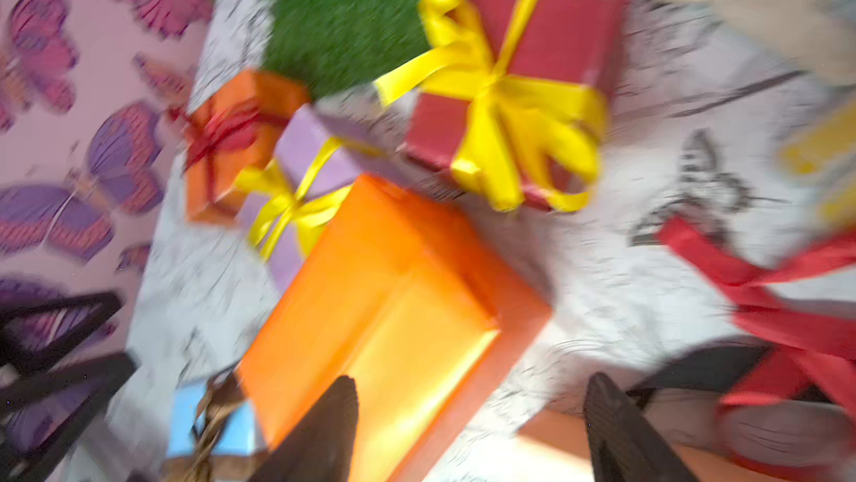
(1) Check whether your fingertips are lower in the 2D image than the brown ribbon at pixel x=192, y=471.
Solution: no
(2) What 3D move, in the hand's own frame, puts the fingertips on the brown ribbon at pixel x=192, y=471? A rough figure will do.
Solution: left 24 centimeters / down 25 centimeters / forward 11 centimeters
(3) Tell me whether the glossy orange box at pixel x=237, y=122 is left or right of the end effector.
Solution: left
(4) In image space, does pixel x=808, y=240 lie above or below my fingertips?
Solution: above
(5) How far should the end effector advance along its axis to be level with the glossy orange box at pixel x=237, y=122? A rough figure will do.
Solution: roughly 30 centimeters
